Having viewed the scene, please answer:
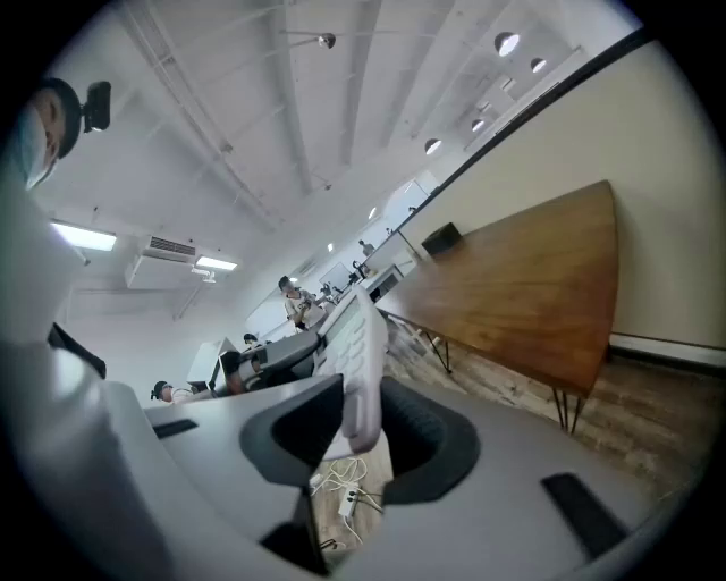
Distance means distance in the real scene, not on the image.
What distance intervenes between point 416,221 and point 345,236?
4033mm

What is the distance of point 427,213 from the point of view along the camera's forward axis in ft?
3.095

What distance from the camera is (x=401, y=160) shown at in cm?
418.5

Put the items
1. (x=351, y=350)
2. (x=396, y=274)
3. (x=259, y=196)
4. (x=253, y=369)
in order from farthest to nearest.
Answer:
(x=259, y=196), (x=396, y=274), (x=253, y=369), (x=351, y=350)

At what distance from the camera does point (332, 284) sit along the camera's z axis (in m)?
5.482

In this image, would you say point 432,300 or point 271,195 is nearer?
point 432,300

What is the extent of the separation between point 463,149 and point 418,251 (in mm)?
4473

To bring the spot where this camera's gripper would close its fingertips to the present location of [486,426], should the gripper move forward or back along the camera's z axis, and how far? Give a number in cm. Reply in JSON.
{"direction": "back", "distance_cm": 6.2}

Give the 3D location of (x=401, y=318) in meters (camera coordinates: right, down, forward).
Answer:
(0.139, 0.107, 0.644)

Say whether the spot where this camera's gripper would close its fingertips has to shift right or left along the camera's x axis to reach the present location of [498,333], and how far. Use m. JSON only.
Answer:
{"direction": "right", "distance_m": 0.236}

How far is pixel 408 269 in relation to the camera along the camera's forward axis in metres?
1.495

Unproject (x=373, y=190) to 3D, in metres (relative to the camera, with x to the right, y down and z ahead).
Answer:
(0.255, -2.838, 4.425)

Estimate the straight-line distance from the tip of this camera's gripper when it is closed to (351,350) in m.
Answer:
0.021

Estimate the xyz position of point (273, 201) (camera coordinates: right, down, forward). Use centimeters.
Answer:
(-211.8, -207.9, 345.8)

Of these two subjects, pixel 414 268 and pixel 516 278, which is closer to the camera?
pixel 516 278

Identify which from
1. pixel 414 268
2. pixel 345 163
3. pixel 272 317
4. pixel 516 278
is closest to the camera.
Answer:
pixel 516 278

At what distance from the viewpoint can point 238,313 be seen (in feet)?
14.743

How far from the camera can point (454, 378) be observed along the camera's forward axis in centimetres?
103.1

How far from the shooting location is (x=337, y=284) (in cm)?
552.0

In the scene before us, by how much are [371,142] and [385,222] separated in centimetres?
238.2

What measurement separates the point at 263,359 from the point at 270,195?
4.251 m

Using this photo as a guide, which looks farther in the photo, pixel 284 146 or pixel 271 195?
pixel 271 195

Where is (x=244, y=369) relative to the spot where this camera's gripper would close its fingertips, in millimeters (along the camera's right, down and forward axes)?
(-139, 43, 65)

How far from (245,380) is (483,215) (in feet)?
3.075

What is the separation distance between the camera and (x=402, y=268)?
160.5cm

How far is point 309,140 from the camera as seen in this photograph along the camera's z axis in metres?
2.576

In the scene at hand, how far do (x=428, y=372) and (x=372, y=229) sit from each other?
473.0 cm
